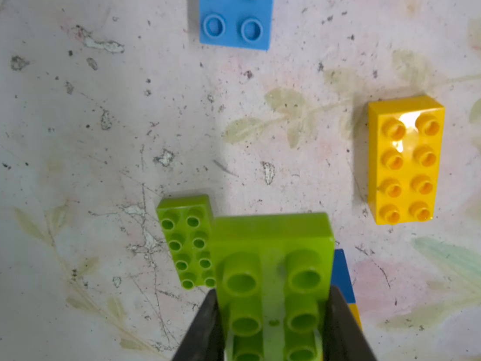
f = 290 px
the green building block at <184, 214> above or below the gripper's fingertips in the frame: Above.
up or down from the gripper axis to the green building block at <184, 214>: Down.
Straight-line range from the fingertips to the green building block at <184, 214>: 10.2 centimeters.
